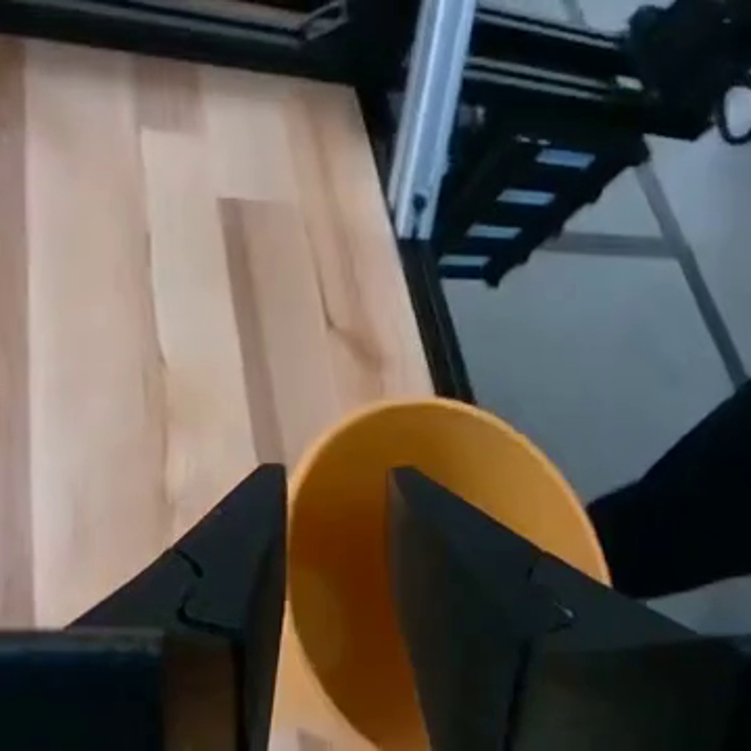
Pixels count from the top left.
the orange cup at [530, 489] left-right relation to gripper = right
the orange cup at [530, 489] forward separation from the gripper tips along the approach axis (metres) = 0.045
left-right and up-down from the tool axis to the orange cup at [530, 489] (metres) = 0.048 right; 0.023 down
